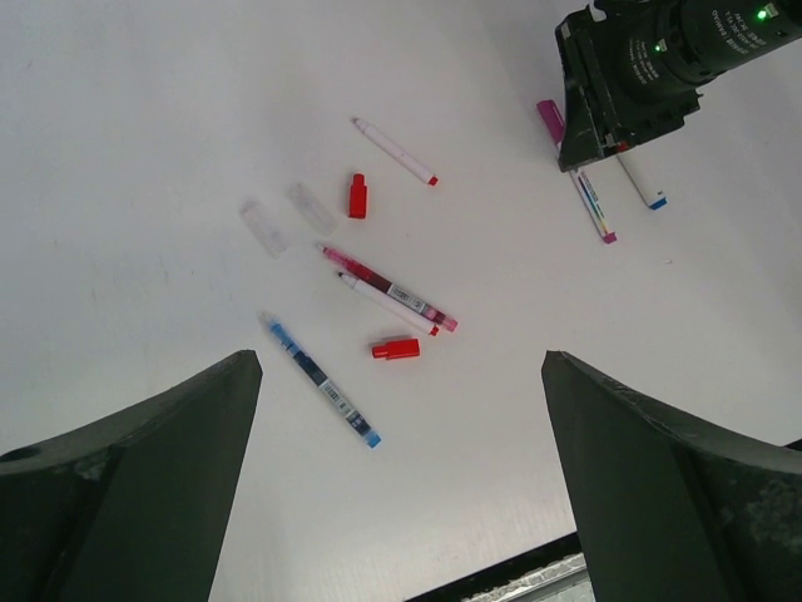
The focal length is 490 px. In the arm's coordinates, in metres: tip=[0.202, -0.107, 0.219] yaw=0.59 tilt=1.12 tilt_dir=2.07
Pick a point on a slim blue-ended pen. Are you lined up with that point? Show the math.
Slim blue-ended pen: at (327, 388)
Going straight down, the gripper lands at: (349, 396)
Error right in the image ≈ -0.015 m
Error up in the image ≈ 0.005 m
Image right, in the arm's axes = (cos(yaw), sin(yaw)) = (cos(0.59), sin(0.59)) = (0.831, 0.556)
Image up, in the arm's axes = (-sin(yaw), cos(yaw)) = (-0.556, 0.831)
Move = error right · image right + error up · image up = -0.015 · (0.831, 0.556) + 0.005 · (-0.556, 0.831) = (-0.015, -0.004) m
New position = tip + move = (0.202, -0.107) + (-0.015, -0.004) = (0.187, -0.111) m
Distance to move = √((-0.015)² + (-0.004)²) = 0.016 m
Lined up (within 0.02 m)? 0.016 < 0.02, so yes
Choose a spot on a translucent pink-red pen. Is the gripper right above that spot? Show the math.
Translucent pink-red pen: at (364, 272)
Going straight down, the gripper lands at: (349, 396)
Error right in the image ≈ 0.009 m
Error up in the image ≈ 0.091 m
Image right, in the arm's axes = (cos(yaw), sin(yaw)) = (cos(0.59), sin(0.59)) = (0.831, 0.556)
Image up, in the arm's axes = (-sin(yaw), cos(yaw)) = (-0.556, 0.831)
Move = error right · image right + error up · image up = 0.009 · (0.831, 0.556) + 0.091 · (-0.556, 0.831) = (-0.043, 0.081) m
New position = tip + move = (0.202, -0.107) + (-0.043, 0.081) = (0.159, -0.026) m
Distance to move = √((-0.043)² + 0.081²) = 0.092 m
Lined up (within 0.02 m)? 0.092 ≥ 0.02, so no
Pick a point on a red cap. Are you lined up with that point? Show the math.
Red cap: at (394, 350)
Going straight down, the gripper lands at: (349, 396)
Error right in the image ≈ 0.031 m
Error up in the image ≈ 0.032 m
Image right, in the arm's axes = (cos(yaw), sin(yaw)) = (cos(0.59), sin(0.59)) = (0.831, 0.556)
Image up, in the arm's axes = (-sin(yaw), cos(yaw)) = (-0.556, 0.831)
Move = error right · image right + error up · image up = 0.031 · (0.831, 0.556) + 0.032 · (-0.556, 0.831) = (0.008, 0.044) m
New position = tip + move = (0.202, -0.107) + (0.008, 0.044) = (0.210, -0.063) m
Distance to move = √(0.008² + 0.044²) = 0.045 m
Lined up (within 0.02 m)? 0.045 ≥ 0.02, so no
